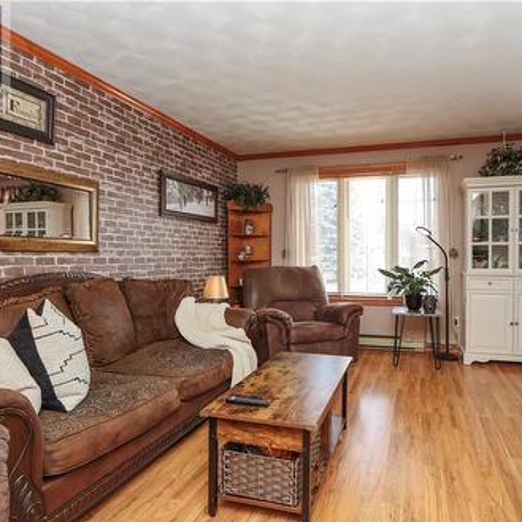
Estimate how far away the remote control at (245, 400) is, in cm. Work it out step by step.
Edge pixels: (224, 399), (270, 403)
Physical size across the line of sight ≈ 19.9 cm
Size in the image = √((270 − 224)² + (403 − 399)²) = 46 px
Focal length ≈ 380 px
Depth = focal length × physical size ÷ size in the image = 380 × 19.9 ÷ 46 = 164.4 cm
